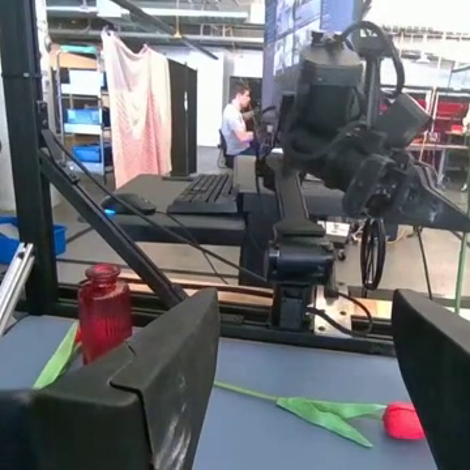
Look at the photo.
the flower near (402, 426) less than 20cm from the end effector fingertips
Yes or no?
no
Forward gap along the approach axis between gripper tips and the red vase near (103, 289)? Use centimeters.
approx. 28.8cm
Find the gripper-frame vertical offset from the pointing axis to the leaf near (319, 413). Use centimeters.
down by 26.9cm
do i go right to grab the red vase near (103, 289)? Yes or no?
no
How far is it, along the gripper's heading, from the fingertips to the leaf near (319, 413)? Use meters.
approx. 0.249m
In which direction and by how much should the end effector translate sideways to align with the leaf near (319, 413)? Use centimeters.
right by 4.1cm
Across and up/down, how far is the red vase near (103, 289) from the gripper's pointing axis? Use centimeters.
left by 18.0cm, down by 14.6cm
